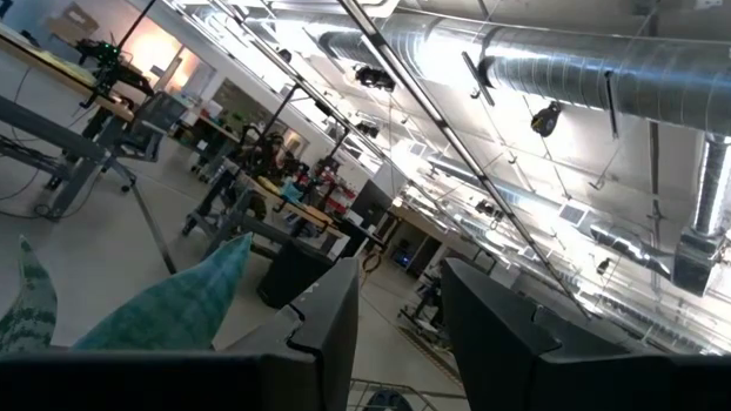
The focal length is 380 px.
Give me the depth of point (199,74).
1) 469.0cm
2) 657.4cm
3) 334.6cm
1) 469.0cm

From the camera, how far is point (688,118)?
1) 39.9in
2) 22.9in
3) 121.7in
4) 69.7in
4) 69.7in

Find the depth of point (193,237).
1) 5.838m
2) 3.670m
2) 3.670m

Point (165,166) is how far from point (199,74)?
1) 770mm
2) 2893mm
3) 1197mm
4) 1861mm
3) 1197mm

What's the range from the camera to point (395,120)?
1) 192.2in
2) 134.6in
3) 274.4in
1) 192.2in

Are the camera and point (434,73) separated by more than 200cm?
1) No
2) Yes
2) Yes

